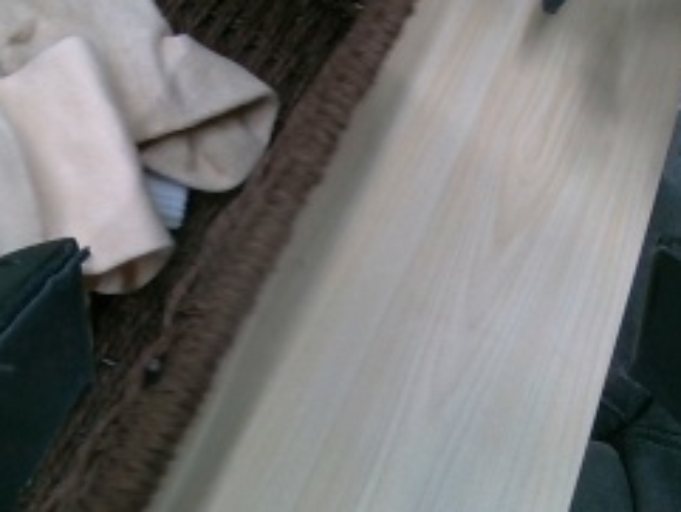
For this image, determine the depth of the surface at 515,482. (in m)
around 0.263 metres
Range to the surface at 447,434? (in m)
around 0.258 metres
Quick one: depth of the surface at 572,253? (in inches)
around 12.0 inches
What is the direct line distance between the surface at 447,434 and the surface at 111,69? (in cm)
around 19.4 centimetres
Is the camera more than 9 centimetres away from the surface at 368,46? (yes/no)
yes
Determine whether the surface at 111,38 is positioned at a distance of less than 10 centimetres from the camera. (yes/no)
no
